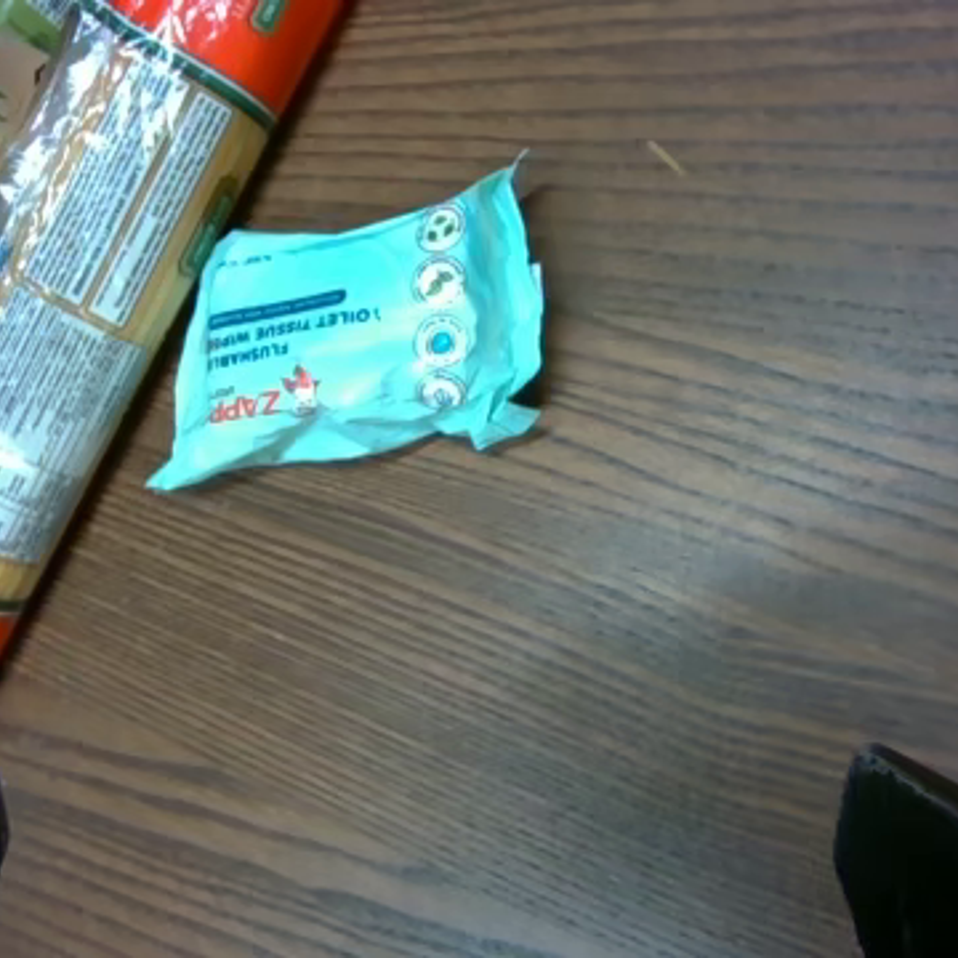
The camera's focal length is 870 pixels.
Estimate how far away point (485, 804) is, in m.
0.240
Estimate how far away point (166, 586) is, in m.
0.285
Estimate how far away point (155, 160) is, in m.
0.257
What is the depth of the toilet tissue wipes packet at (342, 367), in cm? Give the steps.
Actual size ≈ 6.2 cm
Edge pixels: (326, 236), (354, 455)
Size in the image = √((354 − 326)² + (455 − 236)²) = 221 px
Depth = focal length × actual size / size in the image = 870 × 6.2 / 221 = 24.4 cm
